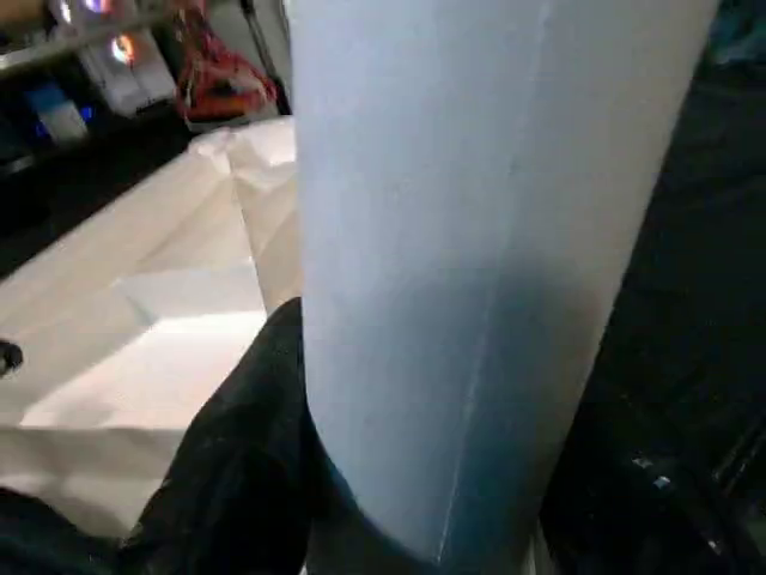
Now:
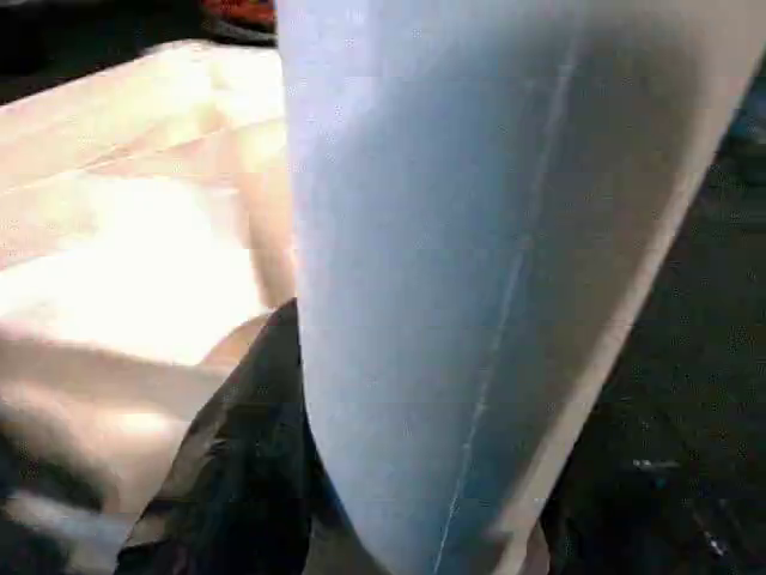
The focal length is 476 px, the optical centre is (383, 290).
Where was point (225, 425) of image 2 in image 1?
on the gripper
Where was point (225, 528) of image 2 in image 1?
on the gripper
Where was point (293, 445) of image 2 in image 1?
on the gripper
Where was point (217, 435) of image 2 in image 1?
on the gripper
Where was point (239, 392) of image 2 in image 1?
on the gripper
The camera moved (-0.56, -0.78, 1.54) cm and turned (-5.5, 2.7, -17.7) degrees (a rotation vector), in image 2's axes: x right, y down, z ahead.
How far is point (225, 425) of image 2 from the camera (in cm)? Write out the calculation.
Match in image 1: it moves with the camera, so can't triangulate
Estimated depth ≈ 6.5 cm
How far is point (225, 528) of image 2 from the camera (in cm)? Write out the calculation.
Match in image 1: it moves with the camera, so can't triangulate
Estimated depth ≈ 5.6 cm
